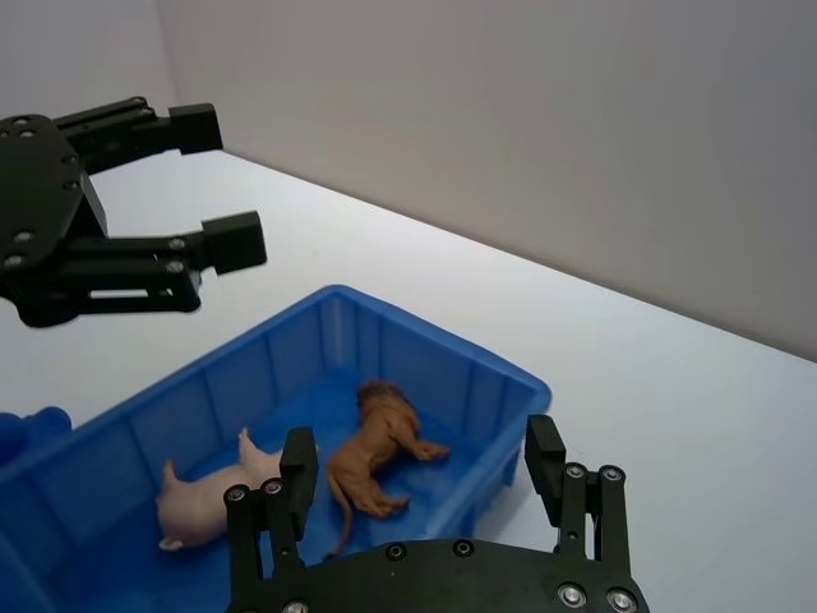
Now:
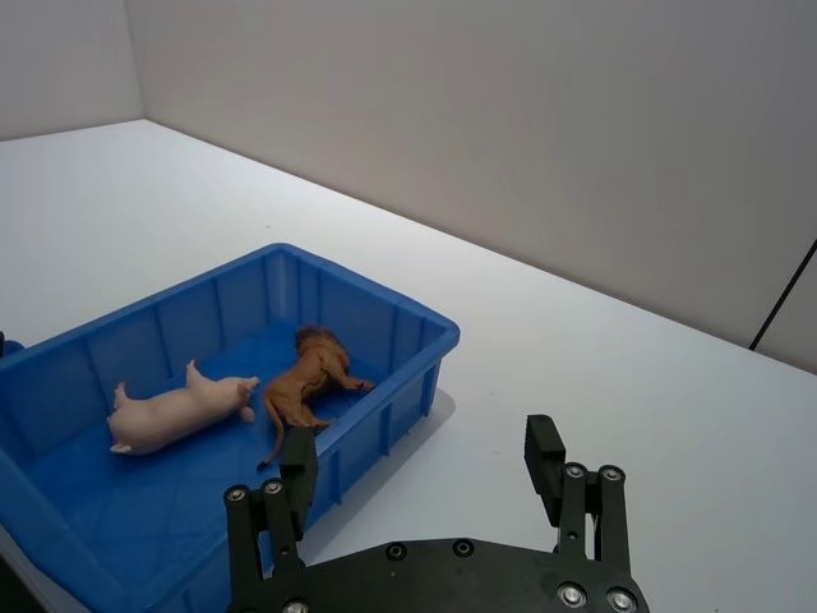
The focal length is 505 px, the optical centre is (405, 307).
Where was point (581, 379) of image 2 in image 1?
[685, 433]
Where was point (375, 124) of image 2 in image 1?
[428, 137]
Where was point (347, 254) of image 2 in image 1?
[403, 283]
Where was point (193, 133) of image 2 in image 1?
[233, 151]
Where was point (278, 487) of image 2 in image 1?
on the gripper
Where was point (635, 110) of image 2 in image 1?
[738, 112]
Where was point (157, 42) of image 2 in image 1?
[195, 59]
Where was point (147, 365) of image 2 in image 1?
[196, 435]
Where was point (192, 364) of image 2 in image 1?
[244, 434]
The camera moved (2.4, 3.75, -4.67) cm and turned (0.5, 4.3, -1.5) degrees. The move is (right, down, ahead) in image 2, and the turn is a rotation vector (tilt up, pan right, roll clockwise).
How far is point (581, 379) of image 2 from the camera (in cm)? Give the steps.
In image 1: (685, 433)
Lens distortion: small
Corrected for the turn = (685, 433) rotated by (-0.5, -4.3, 1.5) degrees = (635, 439)
Parallax in y = 439 - 379 = 60 px
Pixels from centre = 439 - 307 = 132 px
Depth = (focal length × move down - pixels from centre × move ahead) / parallax = (505 × 3.75 - 132 × (-4.67)) / 60 = (1893.75 - (-616.44)) / 60 = 2510.19 / 60 = 41.8 cm
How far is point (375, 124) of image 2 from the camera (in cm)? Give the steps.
In image 1: (428, 137)
Lens distortion: small
Corrected for the turn = (428, 137) rotated by (-0.5, -4.3, 1.5) degrees = (394, 142)
Parallax in x = 394 - 375 = 19 px
Pixels from centre = 394 - 405 = -11 px
Depth = (focal length × move right - pixels from centre × move ahead) / parallax = (505 × 2.4 - (-11) × (-4.67)) / 19 = (1212 - 51.37) / 19 = 1160.63 / 19 = 61.1 cm
